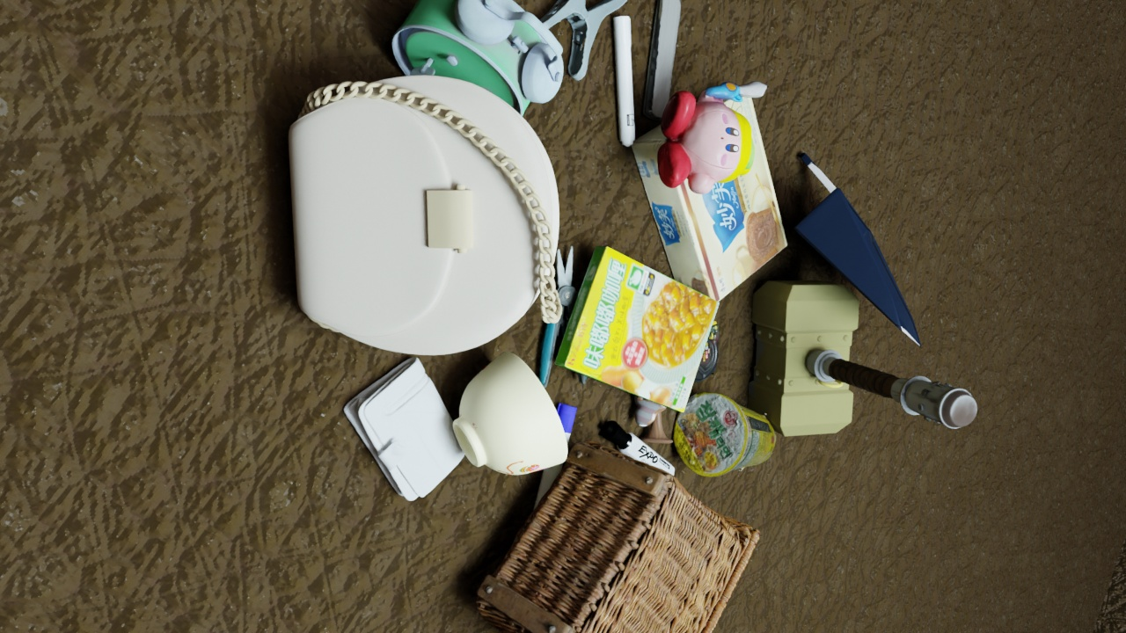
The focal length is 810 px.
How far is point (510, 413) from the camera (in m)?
0.714
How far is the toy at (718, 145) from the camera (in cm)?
84.6
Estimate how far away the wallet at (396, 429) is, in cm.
73.5
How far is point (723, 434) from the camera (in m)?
0.937
